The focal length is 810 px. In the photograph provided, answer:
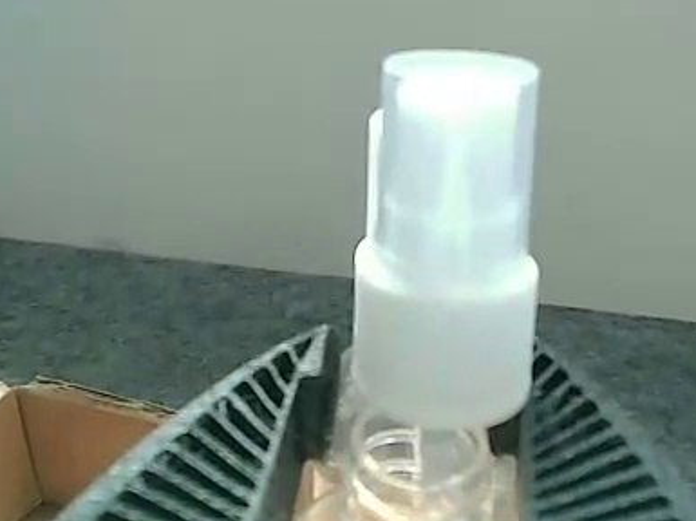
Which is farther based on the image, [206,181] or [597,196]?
[206,181]

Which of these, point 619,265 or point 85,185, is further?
point 85,185

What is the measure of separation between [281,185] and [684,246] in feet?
0.549

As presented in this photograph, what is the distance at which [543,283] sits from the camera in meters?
0.340

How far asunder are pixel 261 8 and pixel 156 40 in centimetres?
4.7

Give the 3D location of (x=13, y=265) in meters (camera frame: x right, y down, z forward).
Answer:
(-0.144, 0.001, 0.366)

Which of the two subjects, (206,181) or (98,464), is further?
(206,181)

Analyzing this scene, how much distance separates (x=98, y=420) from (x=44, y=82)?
0.179 m

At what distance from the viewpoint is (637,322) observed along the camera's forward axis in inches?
13.04

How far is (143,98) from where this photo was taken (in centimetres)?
34.0

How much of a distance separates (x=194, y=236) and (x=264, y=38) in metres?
0.097

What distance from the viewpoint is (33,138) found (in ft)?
1.182

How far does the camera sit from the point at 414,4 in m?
0.297

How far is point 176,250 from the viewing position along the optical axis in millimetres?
372

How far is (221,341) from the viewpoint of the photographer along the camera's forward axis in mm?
318

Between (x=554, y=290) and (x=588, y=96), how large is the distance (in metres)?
0.085

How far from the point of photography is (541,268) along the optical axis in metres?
0.338

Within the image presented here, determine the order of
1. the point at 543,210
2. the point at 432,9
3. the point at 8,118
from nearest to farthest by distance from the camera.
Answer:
1. the point at 432,9
2. the point at 543,210
3. the point at 8,118

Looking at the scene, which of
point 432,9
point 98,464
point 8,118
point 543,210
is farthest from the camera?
point 8,118

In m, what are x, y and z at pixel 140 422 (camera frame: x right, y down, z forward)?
(-0.054, 0.042, 0.221)

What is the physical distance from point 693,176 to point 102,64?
0.240 meters

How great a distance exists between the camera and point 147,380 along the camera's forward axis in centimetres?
29.7

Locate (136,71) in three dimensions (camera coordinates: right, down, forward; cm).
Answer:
(-8.6, -7.7, 33.5)
